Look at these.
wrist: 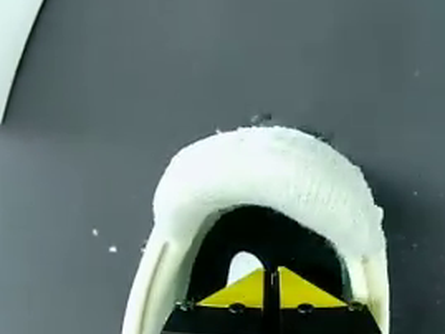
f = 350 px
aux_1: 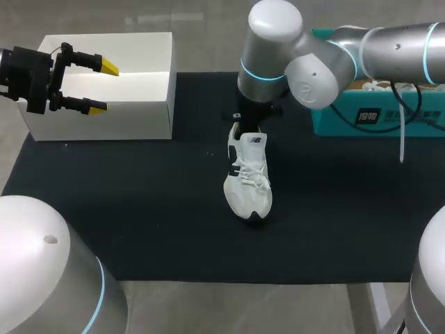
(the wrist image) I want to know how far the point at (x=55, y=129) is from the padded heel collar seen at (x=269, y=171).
17.3cm
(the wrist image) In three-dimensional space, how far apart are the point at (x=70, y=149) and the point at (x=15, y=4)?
11.7cm
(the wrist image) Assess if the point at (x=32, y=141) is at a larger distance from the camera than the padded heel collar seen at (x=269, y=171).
yes
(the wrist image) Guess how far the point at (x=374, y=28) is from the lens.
17.6cm
